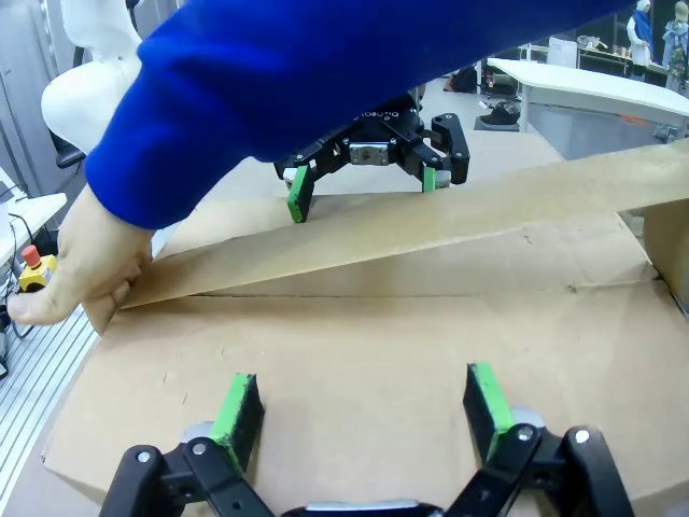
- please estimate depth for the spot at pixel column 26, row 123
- 82.5 inches
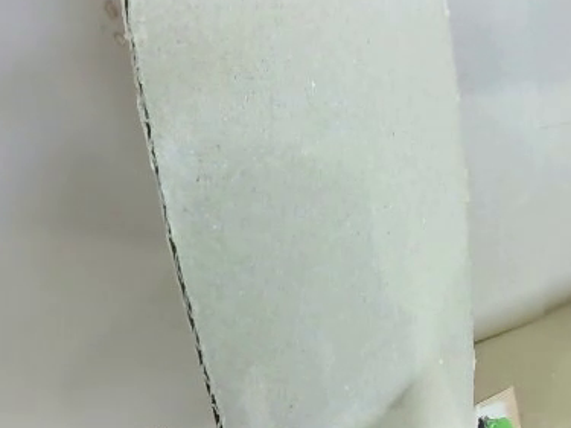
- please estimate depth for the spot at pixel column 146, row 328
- 10.4 inches
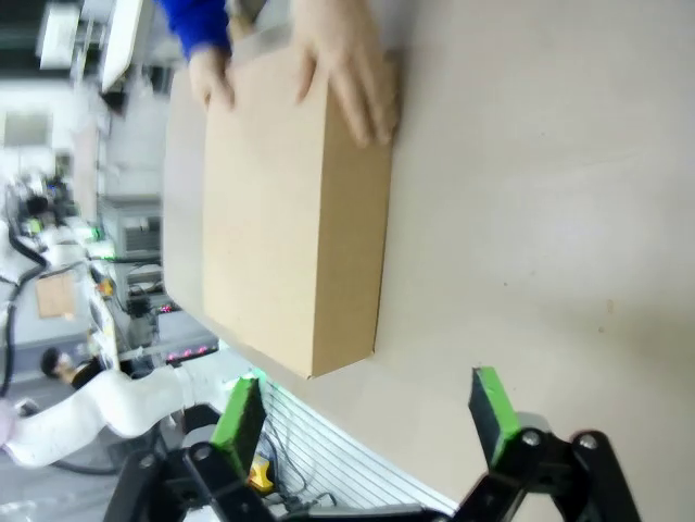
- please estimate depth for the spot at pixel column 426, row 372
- 16.4 inches
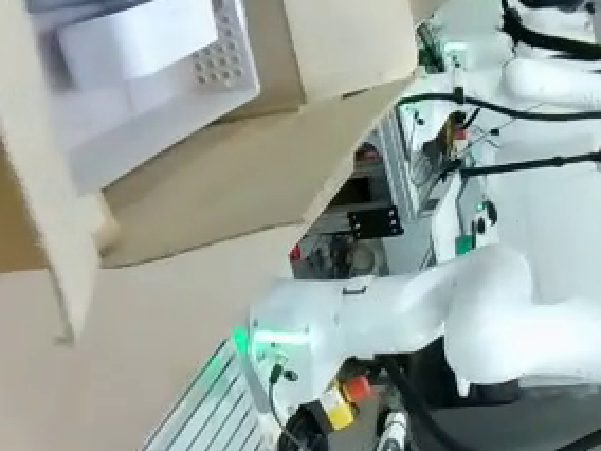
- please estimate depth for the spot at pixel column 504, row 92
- 79.9 inches
